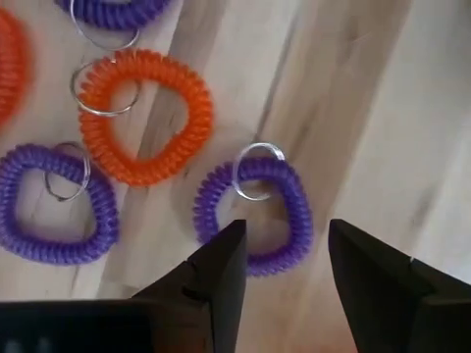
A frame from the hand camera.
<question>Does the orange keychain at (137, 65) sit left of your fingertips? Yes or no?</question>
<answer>yes</answer>
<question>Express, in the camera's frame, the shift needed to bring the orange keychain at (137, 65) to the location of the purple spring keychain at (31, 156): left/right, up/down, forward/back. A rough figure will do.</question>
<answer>0.04 meters left, then 0.03 meters down, then 0.00 meters forward</answer>
